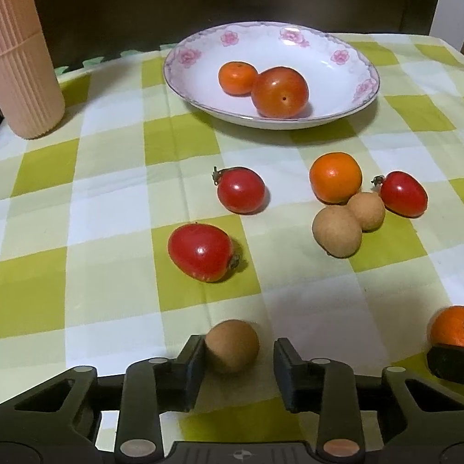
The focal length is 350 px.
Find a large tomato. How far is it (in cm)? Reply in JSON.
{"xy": [200, 249], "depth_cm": 17.3}
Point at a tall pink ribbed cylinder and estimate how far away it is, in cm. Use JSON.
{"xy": [15, 55], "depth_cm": 18.3}
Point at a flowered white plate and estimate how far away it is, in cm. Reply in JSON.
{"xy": [343, 82], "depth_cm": 27.5}
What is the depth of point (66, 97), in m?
0.289
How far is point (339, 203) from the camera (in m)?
0.213
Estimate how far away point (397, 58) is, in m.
0.315
